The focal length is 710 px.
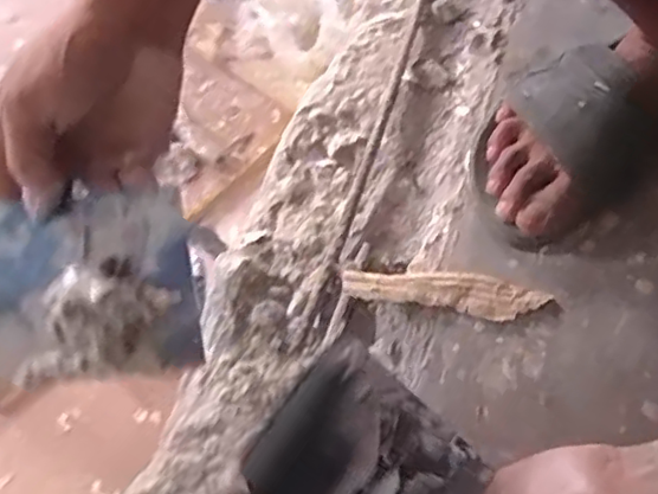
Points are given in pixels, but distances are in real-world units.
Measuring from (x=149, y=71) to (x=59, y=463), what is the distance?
20.42 inches

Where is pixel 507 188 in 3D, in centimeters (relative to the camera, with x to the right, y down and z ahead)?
(13.0, -4.2, 50.1)

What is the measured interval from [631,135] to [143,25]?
0.36 meters

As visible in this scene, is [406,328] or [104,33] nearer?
[104,33]

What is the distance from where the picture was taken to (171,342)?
0.38m

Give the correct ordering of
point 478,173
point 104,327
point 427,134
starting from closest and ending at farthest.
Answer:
1. point 104,327
2. point 478,173
3. point 427,134

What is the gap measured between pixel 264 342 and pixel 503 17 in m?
0.35

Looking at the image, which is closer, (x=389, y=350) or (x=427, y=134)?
(x=389, y=350)

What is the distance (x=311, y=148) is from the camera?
60.1cm

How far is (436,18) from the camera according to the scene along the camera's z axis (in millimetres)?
642

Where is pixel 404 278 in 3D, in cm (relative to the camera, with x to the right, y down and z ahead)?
(5.5, 2.3, 50.2)

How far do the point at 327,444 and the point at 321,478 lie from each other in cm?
1.4

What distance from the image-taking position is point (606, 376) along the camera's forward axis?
1.502 feet

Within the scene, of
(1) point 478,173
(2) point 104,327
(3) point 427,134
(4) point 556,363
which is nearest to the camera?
(2) point 104,327

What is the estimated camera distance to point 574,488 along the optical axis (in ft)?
0.96

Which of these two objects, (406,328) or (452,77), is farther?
(452,77)

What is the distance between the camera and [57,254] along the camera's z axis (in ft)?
1.36

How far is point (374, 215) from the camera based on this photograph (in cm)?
55.6

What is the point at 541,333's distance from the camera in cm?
47.7

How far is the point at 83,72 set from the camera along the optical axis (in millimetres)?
401

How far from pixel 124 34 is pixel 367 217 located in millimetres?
224

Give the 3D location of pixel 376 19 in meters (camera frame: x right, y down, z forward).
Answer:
(0.047, -0.217, 0.675)

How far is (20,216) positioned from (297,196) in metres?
0.22
